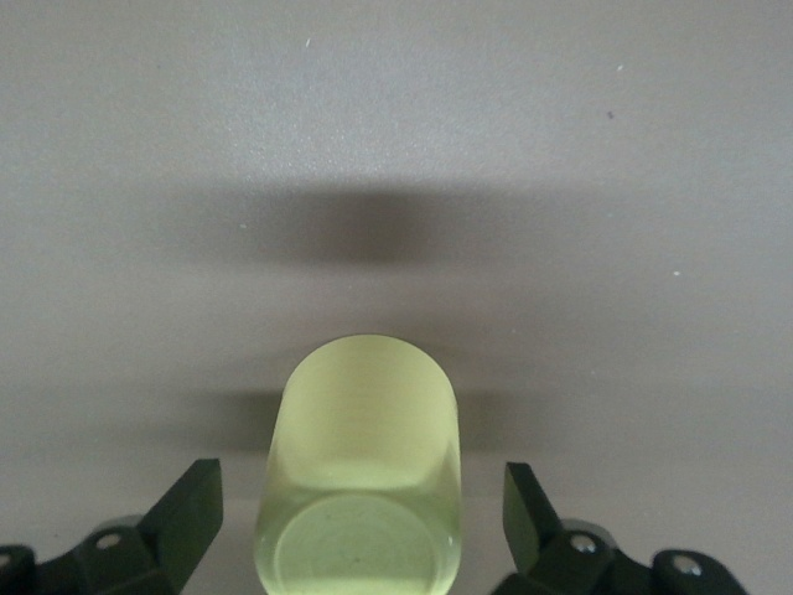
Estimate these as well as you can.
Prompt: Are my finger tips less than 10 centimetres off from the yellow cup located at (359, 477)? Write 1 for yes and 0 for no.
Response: 1

